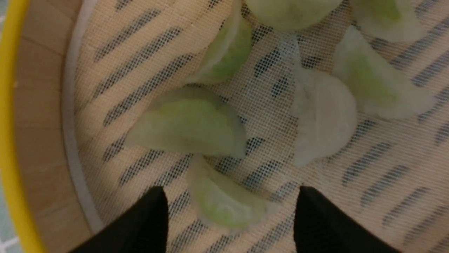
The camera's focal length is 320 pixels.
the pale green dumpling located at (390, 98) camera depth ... 141 millimetres.
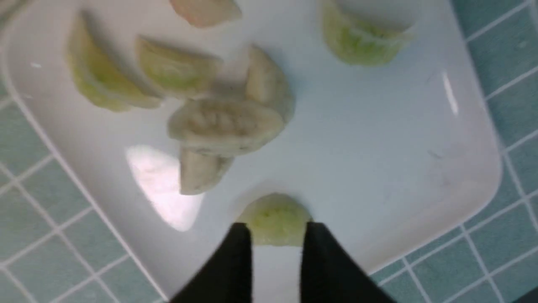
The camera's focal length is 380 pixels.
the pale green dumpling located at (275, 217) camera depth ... 250 millimetres.
